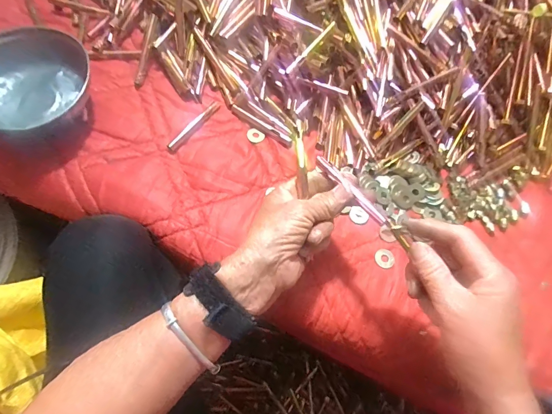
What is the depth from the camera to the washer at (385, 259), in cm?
38.8
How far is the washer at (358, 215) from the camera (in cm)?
40.7
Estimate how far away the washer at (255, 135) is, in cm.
44.4
